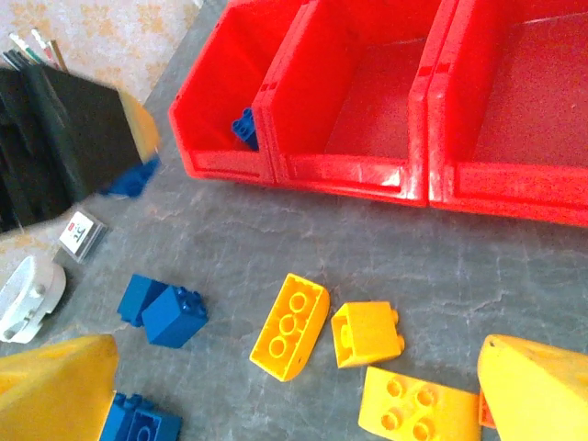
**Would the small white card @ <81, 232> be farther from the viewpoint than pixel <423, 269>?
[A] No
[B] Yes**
B

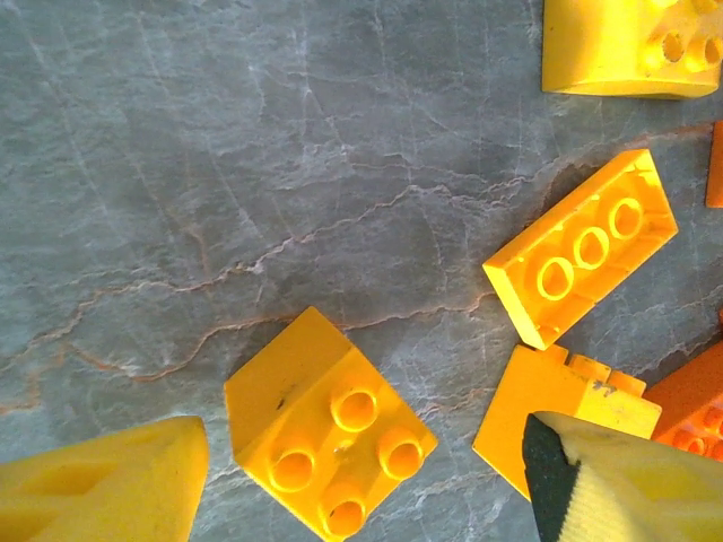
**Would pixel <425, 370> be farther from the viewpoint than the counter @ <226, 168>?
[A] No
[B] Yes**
B

